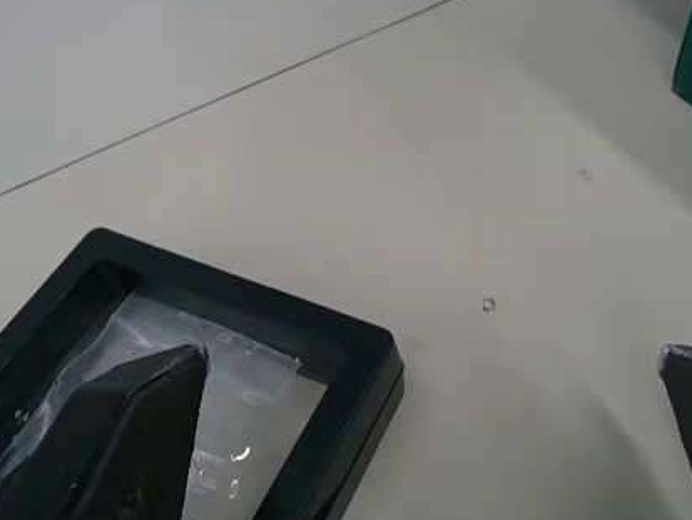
the point at 142,469 distance to camera: 7.4 centimeters
depth reading for the display case at 127,453: 7.0 centimeters
nearer item, the point at 497,278 vs the point at 537,443: The point at 537,443
which farther the point at 520,261 vs the point at 495,448: The point at 520,261
depth of the point at 457,519: 10.8 centimeters
the point at 552,393 depth: 11.9 centimeters
